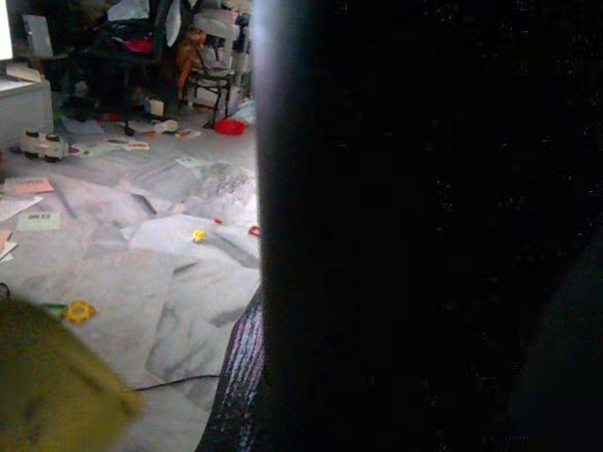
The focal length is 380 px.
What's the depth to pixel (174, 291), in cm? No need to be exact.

The camera sees pixel (174, 291) at a depth of 125cm.

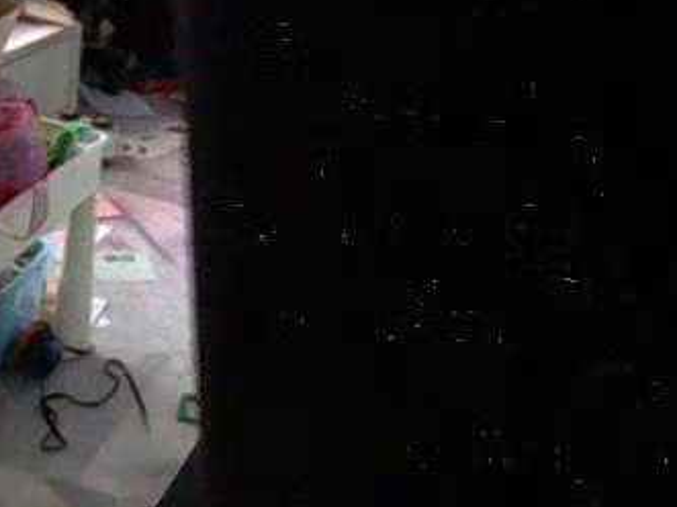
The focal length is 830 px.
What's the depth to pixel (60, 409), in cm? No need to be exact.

The camera sees pixel (60, 409) at a depth of 132cm.

